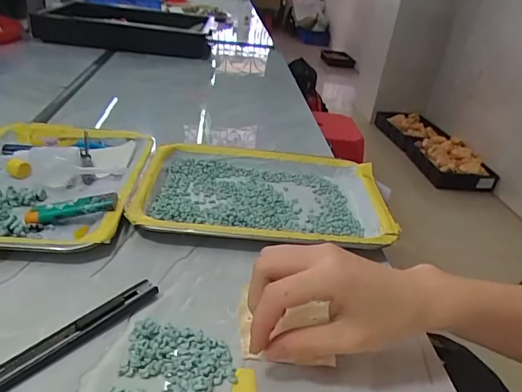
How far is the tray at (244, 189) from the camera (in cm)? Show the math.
Opposite edges: (127, 203), (400, 228)
Actual size ~ 29.5 cm
Apparent size = sqrt((400 - 127)**2 + (228 - 203)**2) = 274 px
Focal length ~ 440 px
Depth = focal length * actual size / apparent size = 440 * 29.5 / 274 = 47.4 cm
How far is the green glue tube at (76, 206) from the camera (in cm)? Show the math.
Opposite edges: (24, 219), (117, 200)
Actual size ~ 8.8 cm
Apparent size = sqrt((117 - 24)**2 + (219 - 200)**2) = 95 px
Depth = focal length * actual size / apparent size = 440 * 8.8 / 95 = 40.8 cm
